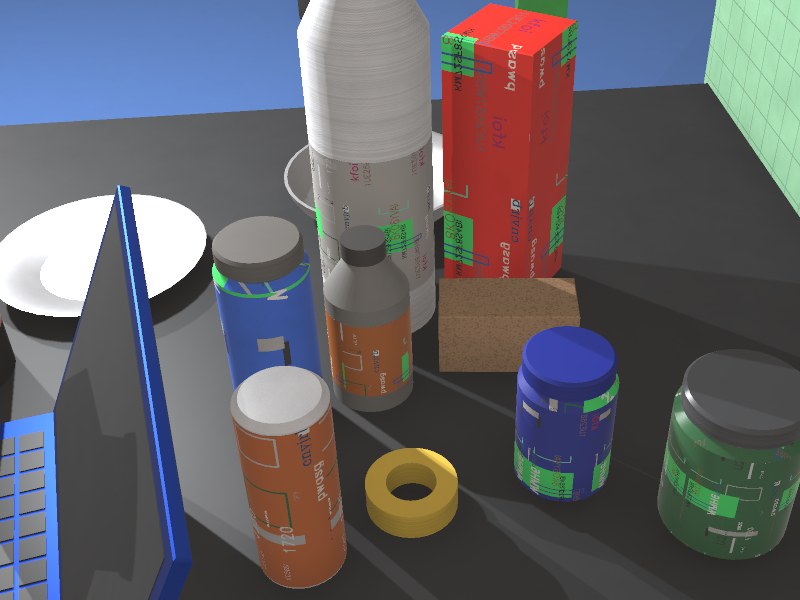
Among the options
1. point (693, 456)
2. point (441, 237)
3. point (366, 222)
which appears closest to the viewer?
point (693, 456)

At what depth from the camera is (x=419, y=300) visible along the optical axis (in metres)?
0.772

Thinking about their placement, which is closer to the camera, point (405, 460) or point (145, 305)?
point (145, 305)

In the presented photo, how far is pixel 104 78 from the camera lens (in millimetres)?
3057

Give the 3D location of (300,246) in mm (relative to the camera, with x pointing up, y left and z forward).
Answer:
(33, 61, 619)

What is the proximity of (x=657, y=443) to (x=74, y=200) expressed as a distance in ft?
1.937

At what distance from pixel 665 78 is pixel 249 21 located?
1.377 m

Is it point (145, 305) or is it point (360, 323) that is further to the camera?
point (360, 323)

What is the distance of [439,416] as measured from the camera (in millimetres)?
709

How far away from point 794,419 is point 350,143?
326 mm

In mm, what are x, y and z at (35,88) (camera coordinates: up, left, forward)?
(630, 1086, 3019)

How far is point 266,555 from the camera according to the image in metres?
0.585

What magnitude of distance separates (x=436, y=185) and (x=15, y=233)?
37.8 cm

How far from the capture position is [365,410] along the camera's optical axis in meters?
0.715

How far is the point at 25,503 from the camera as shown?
25.29 inches

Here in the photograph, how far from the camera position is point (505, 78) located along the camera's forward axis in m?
0.692

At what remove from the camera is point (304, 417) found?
52.1 cm
